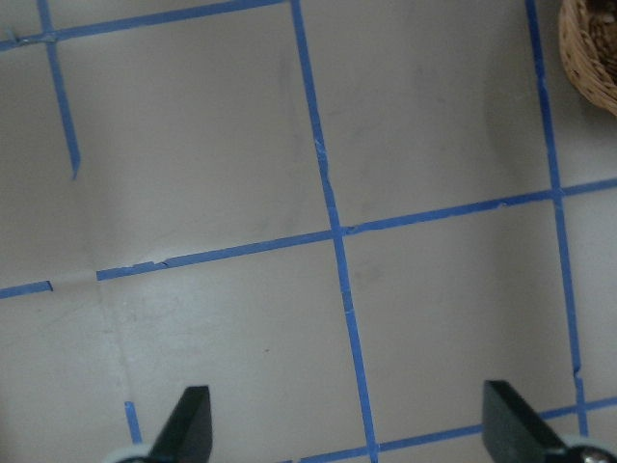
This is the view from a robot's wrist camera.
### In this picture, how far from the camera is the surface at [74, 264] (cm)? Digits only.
45.4

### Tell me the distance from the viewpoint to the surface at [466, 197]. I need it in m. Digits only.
0.466

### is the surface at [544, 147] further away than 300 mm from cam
yes

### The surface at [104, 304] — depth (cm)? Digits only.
45.9

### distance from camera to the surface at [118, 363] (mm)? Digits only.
466

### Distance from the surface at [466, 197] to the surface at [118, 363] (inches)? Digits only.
15.8

